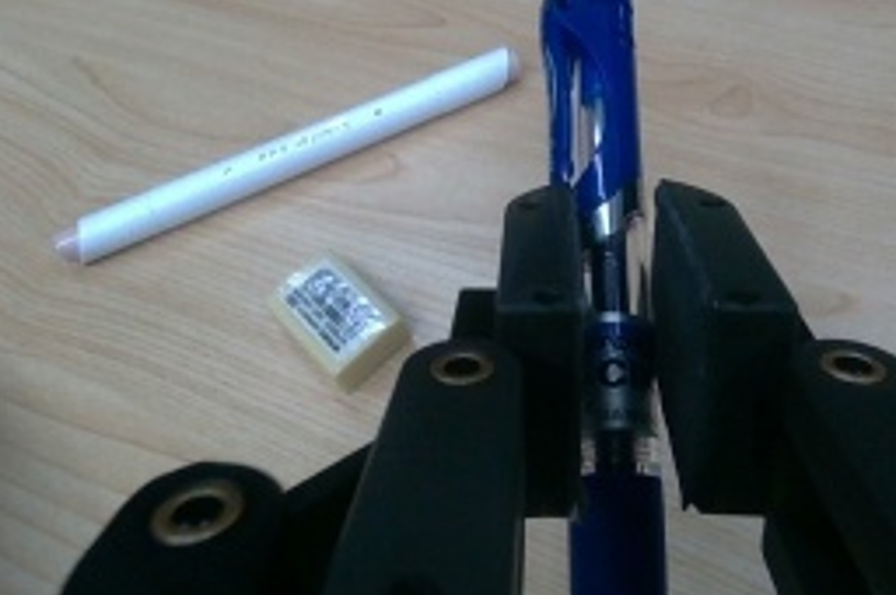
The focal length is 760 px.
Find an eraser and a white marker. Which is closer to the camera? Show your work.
Eraser: pixel (351, 330), depth ≈ 18.9 cm
White marker: pixel (274, 162), depth ≈ 22.7 cm
Comparison: 18.9 < 22.7
Answer: eraser
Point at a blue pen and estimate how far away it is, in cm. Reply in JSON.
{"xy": [617, 561], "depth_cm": 8.7}
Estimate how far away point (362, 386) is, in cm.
19.5
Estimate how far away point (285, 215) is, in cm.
22.8
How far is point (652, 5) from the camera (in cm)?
26.7
